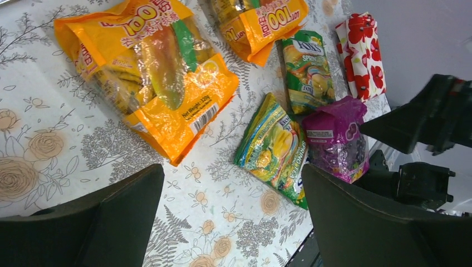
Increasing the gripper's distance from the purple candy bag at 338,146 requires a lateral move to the left.
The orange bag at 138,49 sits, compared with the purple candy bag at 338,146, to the left in the photo.
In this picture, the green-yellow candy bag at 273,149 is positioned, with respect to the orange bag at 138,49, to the right.
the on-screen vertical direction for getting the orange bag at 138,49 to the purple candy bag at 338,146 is down
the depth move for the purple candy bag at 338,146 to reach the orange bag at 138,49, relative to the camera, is closer
